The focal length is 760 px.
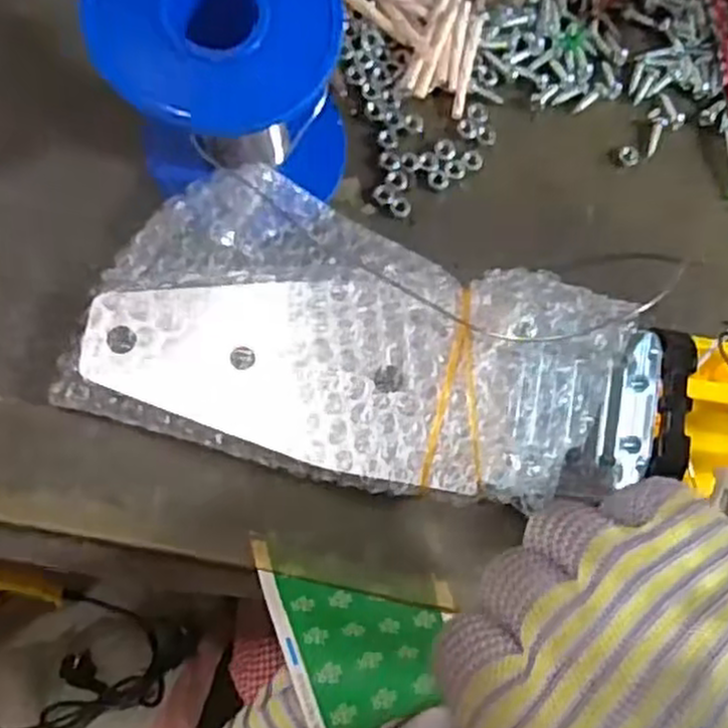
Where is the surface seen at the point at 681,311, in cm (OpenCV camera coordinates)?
(11.8, -1.8, 27.7)

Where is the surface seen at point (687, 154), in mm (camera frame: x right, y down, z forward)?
(123, -76, 291)

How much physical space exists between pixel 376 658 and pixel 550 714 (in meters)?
0.083

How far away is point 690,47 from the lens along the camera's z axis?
297 mm

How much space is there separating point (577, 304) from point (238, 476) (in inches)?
4.80

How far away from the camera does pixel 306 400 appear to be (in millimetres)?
243

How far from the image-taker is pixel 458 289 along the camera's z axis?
0.253 m

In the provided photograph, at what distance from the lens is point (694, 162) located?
0.291 metres

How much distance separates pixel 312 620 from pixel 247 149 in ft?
0.505

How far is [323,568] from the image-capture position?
24.7cm

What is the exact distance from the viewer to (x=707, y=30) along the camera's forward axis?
0.976ft

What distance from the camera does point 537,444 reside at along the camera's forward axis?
0.233 m

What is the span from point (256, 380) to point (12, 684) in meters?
0.854

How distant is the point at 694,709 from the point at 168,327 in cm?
19.0

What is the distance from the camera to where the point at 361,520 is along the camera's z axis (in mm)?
253

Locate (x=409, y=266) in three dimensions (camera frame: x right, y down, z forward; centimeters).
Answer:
(1.7, -2.9, 25.9)

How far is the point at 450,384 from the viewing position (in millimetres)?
241

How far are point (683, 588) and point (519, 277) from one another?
0.120m
